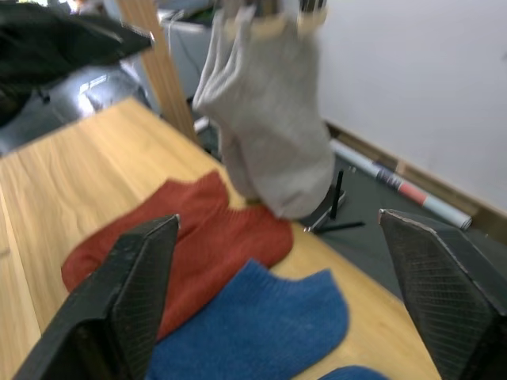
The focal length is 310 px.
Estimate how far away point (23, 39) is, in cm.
12.1
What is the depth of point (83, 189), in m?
0.40
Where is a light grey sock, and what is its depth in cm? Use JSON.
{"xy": [263, 95], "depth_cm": 22.9}
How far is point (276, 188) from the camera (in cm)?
28.0
